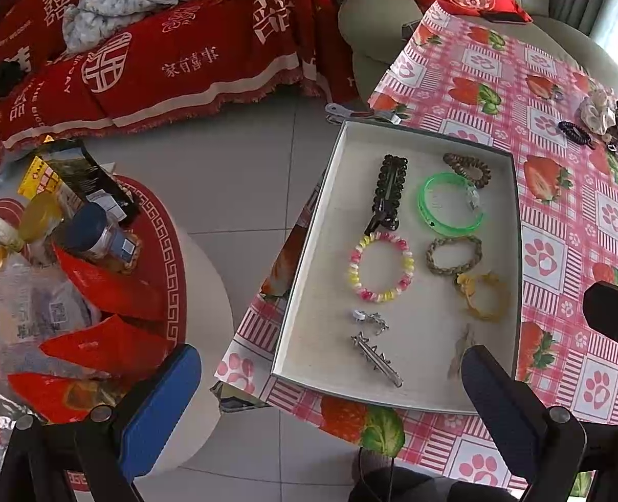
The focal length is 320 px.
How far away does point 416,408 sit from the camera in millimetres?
224

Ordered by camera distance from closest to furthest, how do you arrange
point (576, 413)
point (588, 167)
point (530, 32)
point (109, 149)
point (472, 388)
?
point (472, 388) → point (576, 413) → point (588, 167) → point (530, 32) → point (109, 149)

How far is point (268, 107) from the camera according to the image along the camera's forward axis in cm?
116.9

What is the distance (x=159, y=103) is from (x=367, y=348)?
1213 millimetres

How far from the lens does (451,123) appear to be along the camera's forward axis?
1.246 feet

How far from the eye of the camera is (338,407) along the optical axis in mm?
259

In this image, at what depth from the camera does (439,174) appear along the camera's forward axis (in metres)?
0.325

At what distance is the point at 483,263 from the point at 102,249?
23.07 inches

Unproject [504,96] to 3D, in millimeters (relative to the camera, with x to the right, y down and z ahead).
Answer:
(313, -256, 397)

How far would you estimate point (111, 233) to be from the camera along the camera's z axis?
0.498m

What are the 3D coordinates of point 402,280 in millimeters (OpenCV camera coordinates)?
(89, 28, 290)

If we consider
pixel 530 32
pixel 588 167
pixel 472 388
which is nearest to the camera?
pixel 472 388

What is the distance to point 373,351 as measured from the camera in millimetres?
270

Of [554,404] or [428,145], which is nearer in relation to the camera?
[554,404]

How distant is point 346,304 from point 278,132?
0.962m

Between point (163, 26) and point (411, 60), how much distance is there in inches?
37.18

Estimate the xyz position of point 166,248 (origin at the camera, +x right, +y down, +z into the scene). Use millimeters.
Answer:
(-287, -6, 587)

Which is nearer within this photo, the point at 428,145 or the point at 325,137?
the point at 428,145

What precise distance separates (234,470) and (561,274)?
2.920 feet

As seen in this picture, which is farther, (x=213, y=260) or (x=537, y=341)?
(x=213, y=260)

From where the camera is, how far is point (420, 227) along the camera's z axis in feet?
1.035

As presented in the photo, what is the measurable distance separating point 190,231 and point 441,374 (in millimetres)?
931

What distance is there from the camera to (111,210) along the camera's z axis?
562 millimetres
